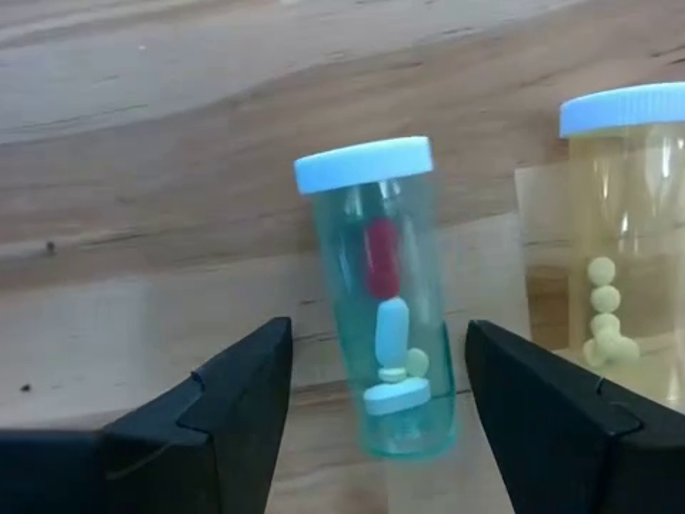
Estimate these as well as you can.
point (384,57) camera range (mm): 101
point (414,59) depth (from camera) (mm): 101
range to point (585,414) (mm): 64
